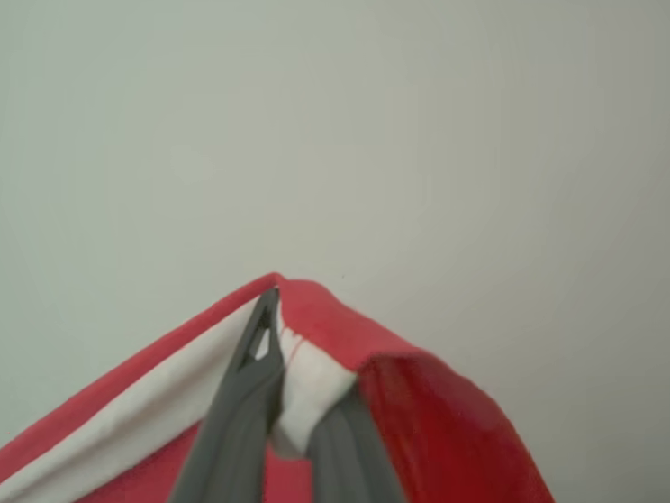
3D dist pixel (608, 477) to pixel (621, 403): 7.9 centimetres
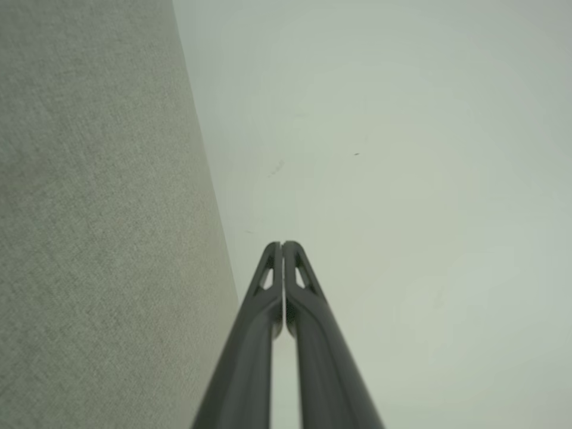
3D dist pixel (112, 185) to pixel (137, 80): 8.0 centimetres
